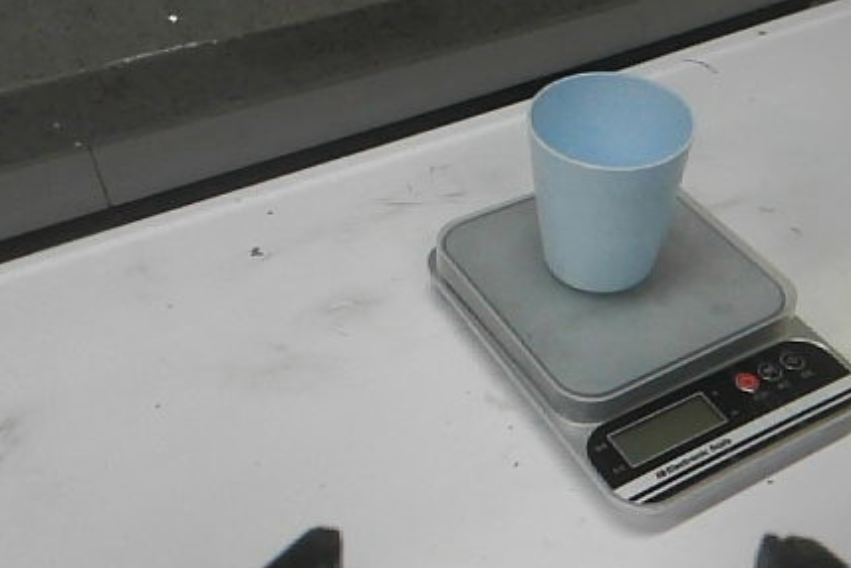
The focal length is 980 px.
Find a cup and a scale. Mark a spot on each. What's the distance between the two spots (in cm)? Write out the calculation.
Cup: pixel (611, 134), depth ≈ 46.5 cm
Scale: pixel (681, 386), depth ≈ 45.8 cm
Offset across the image ≈ 12.4 cm
Depth offset = 46.5 - 45.8 = 0.7 cm
Distance = √(offset across the image² + depth offset²) = √(12.4² + 0.7²) = 12.4 cm
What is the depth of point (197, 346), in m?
0.49
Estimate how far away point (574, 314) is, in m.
0.47
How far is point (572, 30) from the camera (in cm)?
65.0
